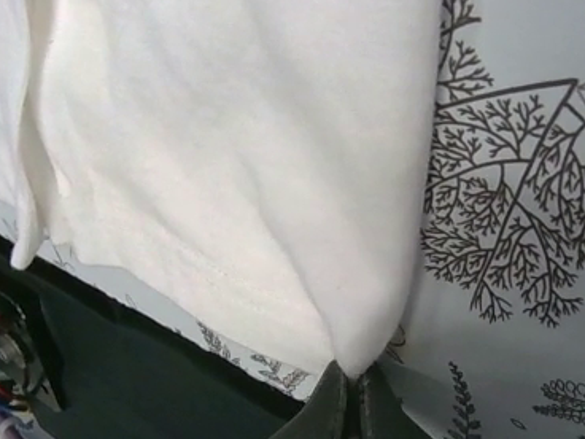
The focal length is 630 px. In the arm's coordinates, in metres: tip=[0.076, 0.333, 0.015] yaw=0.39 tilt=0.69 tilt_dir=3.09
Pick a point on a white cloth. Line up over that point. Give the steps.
White cloth: at (228, 66)
Spot straight below the gripper: (360, 372)
Offset right in the image ≈ -0.032 m
Offset up in the image ≈ 0.067 m
Image right, in the arm's axes = (cos(yaw), sin(yaw)) = (cos(0.39), sin(0.39)) = (0.925, 0.380)
Image up, in the arm's axes = (-sin(yaw), cos(yaw)) = (-0.380, 0.925)
Move = offset right * image right + offset up * image up = -0.032 * (0.925, 0.380) + 0.067 * (-0.380, 0.925) = (-0.055, 0.050) m
Target = tip + move = (0.076, 0.333) + (-0.055, 0.050) = (0.021, 0.383) m
Length of the move = sqrt((-0.055)^2 + 0.050^2) = 0.074 m
Lined up before moving (within 0.02 m)? 0.074 >= 0.02, so no
